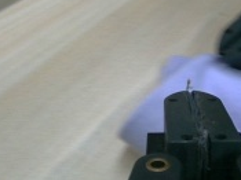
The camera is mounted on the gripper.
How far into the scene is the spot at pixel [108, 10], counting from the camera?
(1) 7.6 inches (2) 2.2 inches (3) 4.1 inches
(1) 7.6 inches
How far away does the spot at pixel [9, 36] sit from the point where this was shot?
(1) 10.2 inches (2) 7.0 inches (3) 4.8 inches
(2) 7.0 inches
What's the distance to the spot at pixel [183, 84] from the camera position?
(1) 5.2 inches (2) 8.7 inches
(1) 5.2 inches
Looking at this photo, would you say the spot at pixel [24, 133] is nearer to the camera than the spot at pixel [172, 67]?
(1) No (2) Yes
(2) Yes
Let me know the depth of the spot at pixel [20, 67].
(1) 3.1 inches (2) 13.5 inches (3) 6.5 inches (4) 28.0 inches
(3) 6.5 inches
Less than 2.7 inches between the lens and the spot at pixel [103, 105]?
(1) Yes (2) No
(2) No
